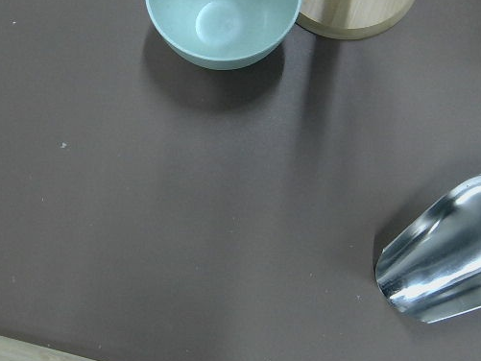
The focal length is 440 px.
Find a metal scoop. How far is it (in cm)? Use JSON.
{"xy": [462, 259], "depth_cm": 36.1}
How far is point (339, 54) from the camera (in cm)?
42.5
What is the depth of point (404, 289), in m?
0.366
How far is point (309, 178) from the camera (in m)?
0.399
